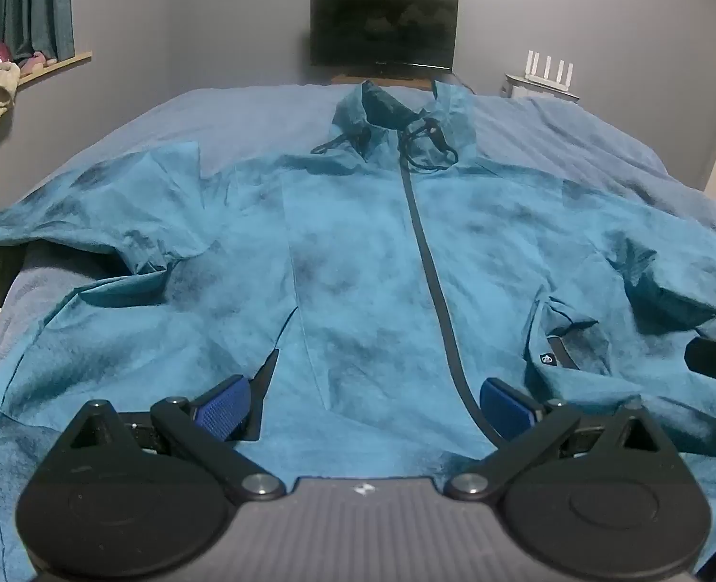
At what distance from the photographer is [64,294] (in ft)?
0.793

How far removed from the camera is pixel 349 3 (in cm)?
136.6

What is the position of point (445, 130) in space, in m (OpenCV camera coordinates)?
(0.151, -0.281, 0.562)

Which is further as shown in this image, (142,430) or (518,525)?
(142,430)

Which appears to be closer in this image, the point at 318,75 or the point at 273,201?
the point at 273,201

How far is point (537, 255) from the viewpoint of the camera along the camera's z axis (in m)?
0.423

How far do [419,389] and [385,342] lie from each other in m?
0.054

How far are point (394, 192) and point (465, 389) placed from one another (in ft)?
1.057

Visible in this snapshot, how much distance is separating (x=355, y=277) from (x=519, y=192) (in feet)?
1.055

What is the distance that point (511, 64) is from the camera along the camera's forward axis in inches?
61.13

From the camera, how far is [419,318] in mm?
343

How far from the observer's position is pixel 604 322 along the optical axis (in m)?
0.332

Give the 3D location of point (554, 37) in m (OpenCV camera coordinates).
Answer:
(1.096, -1.432, 1.376)

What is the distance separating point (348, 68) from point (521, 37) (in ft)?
3.260

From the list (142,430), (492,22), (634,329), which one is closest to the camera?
(142,430)

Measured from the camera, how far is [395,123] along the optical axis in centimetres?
60.3

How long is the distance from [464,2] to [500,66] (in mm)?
430

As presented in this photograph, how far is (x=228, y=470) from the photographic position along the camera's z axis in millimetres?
64

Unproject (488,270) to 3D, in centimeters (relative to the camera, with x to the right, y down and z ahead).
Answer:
(15.3, -2.5, 39.9)

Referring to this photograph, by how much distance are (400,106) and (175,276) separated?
1.620 ft

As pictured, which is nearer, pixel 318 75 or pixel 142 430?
pixel 142 430

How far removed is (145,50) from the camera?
1545 mm

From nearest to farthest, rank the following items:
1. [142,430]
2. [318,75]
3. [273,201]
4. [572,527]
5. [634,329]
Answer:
1. [572,527]
2. [142,430]
3. [634,329]
4. [273,201]
5. [318,75]
